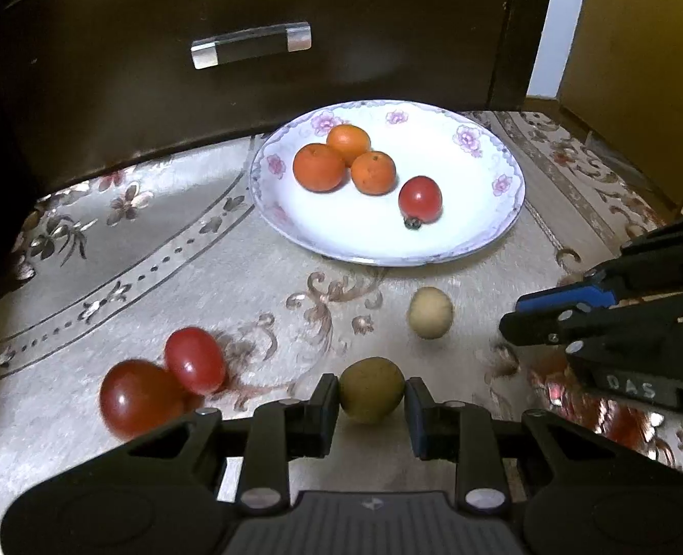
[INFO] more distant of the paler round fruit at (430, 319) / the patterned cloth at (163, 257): patterned cloth
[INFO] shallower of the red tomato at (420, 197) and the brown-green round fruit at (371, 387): brown-green round fruit
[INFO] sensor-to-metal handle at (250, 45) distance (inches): 9.3
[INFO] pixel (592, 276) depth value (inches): 6.0
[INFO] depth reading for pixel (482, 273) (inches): 8.6
